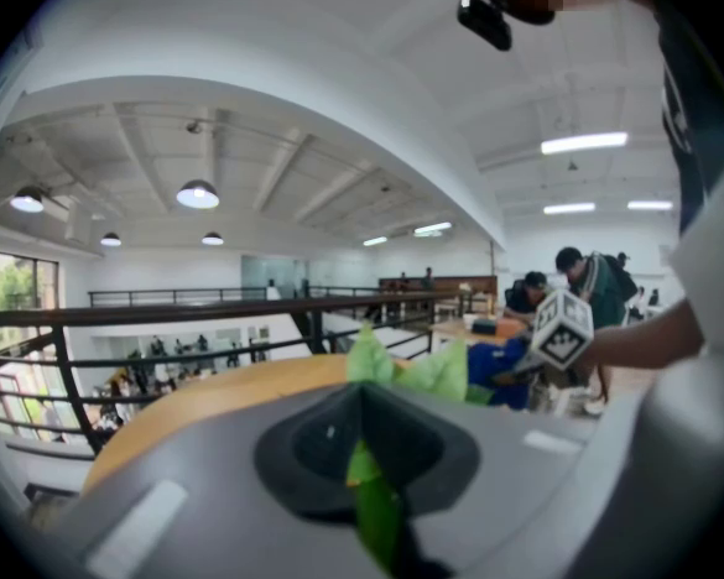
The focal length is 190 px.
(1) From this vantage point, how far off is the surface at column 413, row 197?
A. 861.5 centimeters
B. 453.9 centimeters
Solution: B
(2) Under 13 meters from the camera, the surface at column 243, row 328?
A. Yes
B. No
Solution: A
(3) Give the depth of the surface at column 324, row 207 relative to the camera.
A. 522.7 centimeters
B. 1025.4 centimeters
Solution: A
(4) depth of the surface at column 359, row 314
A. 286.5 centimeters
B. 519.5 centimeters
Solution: B
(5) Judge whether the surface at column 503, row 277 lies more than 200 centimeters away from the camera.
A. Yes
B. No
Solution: A
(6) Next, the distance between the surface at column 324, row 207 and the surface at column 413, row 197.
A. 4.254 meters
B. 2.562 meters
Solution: B
